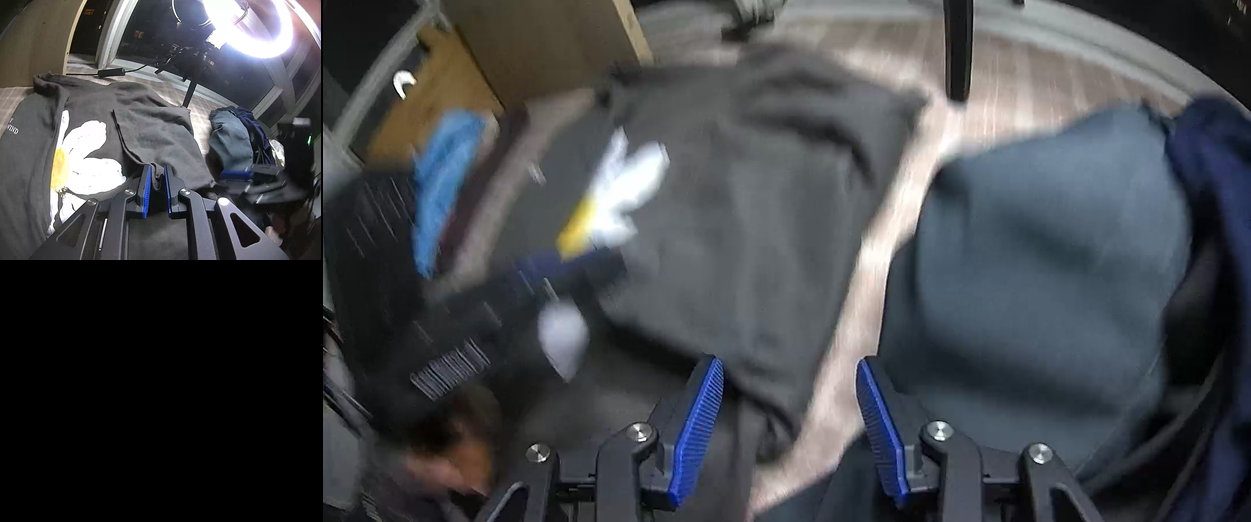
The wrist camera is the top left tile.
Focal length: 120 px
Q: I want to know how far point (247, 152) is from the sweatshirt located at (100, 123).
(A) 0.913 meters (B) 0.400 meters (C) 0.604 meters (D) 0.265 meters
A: D
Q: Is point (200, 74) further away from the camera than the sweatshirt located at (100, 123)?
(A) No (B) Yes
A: B
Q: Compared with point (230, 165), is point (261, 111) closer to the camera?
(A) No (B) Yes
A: A
